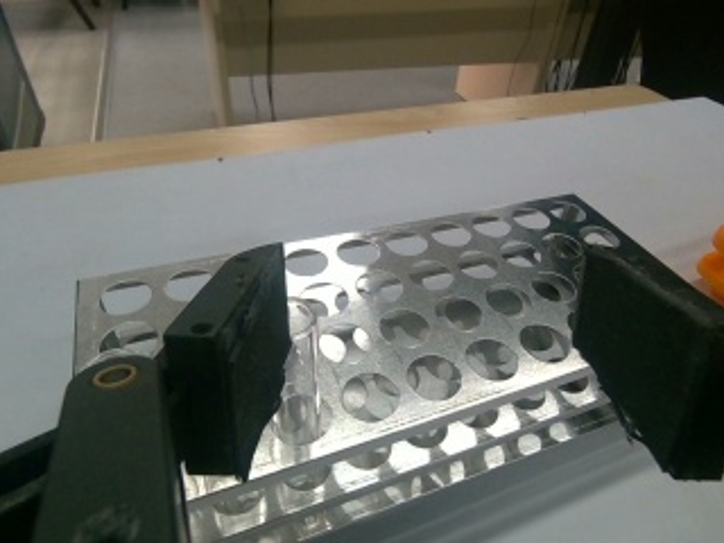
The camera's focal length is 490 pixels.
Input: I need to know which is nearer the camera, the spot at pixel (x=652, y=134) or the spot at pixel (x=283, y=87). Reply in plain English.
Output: Pretty sure it's the spot at pixel (x=652, y=134).
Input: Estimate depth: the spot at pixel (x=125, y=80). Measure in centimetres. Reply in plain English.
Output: 233 centimeters, roughly.
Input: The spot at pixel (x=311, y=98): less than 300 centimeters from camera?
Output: Yes
